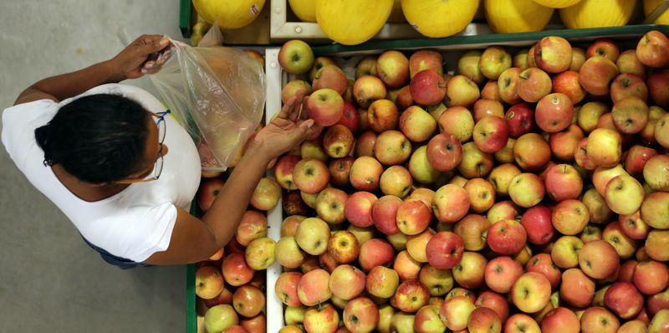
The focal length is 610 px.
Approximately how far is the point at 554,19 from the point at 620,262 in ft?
3.05

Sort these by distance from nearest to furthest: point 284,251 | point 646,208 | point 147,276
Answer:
point 646,208 → point 284,251 → point 147,276

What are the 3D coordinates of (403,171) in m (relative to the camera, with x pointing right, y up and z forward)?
(0.24, -0.02, 2.13)

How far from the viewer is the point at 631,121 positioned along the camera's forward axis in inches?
73.2

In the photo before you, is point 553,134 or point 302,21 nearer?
point 553,134

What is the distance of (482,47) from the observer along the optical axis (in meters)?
2.21

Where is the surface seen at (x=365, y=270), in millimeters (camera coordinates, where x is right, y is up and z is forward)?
(107, -366, 2135)

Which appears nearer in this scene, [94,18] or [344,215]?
[344,215]

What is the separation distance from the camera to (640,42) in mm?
1930

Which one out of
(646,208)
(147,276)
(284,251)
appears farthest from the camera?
(147,276)

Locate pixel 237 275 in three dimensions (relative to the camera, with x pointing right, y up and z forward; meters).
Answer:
(-0.36, -0.40, 2.23)

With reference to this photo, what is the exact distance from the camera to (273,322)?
7.26 ft

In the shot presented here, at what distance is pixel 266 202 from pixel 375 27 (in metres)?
0.75

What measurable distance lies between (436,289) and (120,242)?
1.04 m

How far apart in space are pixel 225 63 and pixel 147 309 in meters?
1.24

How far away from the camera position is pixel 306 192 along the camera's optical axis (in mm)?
2193

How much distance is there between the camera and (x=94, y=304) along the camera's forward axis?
277 cm

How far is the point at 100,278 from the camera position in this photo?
109 inches

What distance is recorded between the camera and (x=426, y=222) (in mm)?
2002

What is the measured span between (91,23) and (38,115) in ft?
4.36

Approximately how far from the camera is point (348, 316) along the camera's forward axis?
6.70 ft

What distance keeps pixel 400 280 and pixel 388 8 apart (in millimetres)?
943

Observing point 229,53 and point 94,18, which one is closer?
point 229,53
